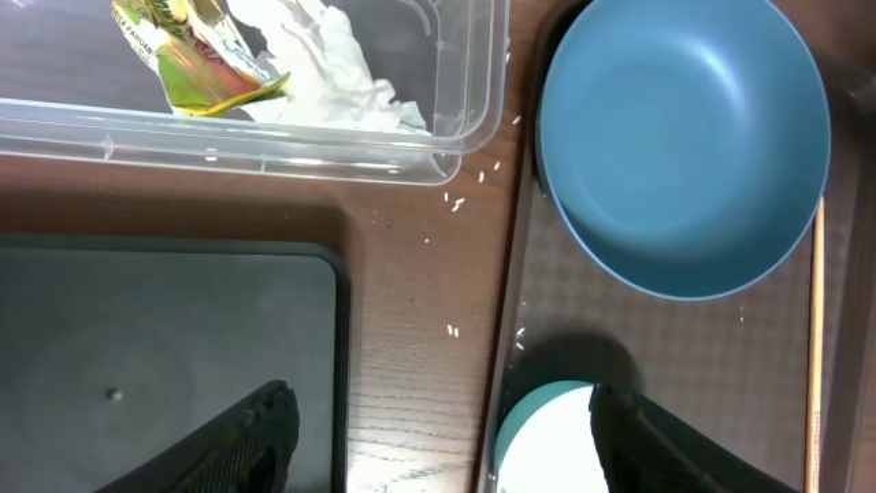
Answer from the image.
[request] Give the horizontal offset in the image from the fingertips to the yellow-green snack wrapper at 199,62. A rough figure will do. Reply in plain English.
[reply] Around 116 millimetres to the left.
[request] Give the horizontal offset in the image from the fingertips to the crumpled white tissue at 336,74. A rough figure will do. Reply in plain English.
[reply] Around 52 millimetres to the left.
[request] What is the projected distance from the fingertips to the yellow-green snack wrapper at 199,62 along the approach direction? A rough figure will do. Reply in plain English.
[reply] Something like 159 millimetres.
